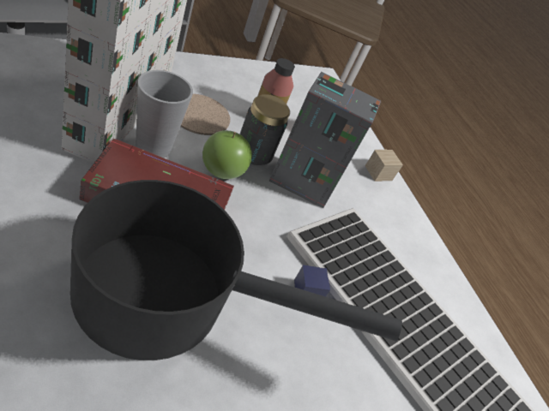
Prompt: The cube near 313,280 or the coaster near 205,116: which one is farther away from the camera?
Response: The coaster

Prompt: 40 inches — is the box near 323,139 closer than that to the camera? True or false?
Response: True

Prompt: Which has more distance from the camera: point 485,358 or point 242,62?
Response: Point 242,62

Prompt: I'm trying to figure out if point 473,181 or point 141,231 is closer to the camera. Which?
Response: Point 141,231

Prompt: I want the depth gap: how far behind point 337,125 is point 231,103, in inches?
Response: 8.0 inches

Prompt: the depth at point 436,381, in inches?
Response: 23.8 inches

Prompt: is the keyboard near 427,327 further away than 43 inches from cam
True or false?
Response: False

